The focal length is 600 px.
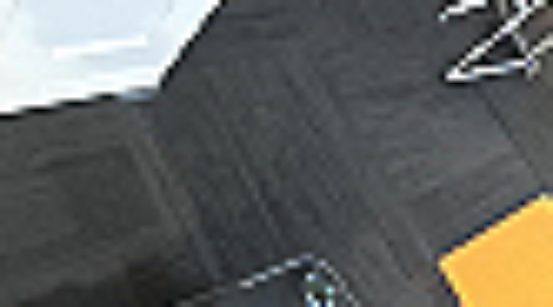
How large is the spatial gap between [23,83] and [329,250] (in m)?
0.719

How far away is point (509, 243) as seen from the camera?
1660 millimetres

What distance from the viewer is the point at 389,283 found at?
1.367 meters

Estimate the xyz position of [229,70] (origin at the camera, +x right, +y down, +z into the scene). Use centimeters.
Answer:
(-11.3, -20.0, 142.2)

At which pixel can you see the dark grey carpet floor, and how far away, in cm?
(76,223), 102.8 cm

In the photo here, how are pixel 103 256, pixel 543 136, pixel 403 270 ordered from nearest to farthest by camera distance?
pixel 103 256, pixel 403 270, pixel 543 136

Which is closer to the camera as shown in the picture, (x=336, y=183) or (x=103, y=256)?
(x=103, y=256)

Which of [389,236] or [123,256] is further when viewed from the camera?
[389,236]

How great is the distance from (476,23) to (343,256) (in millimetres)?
1259

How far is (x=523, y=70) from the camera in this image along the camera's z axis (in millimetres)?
2223

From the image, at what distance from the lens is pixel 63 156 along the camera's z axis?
1073 millimetres

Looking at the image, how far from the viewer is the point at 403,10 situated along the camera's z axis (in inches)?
78.43

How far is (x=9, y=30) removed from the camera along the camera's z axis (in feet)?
2.739

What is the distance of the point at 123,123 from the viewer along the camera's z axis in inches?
46.59

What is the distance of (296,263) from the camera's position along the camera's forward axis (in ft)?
3.005

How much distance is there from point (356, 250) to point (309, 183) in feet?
0.577

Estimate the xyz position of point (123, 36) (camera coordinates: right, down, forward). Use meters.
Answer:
(-0.270, -0.205, 1.021)

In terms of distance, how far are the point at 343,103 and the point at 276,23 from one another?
279 millimetres
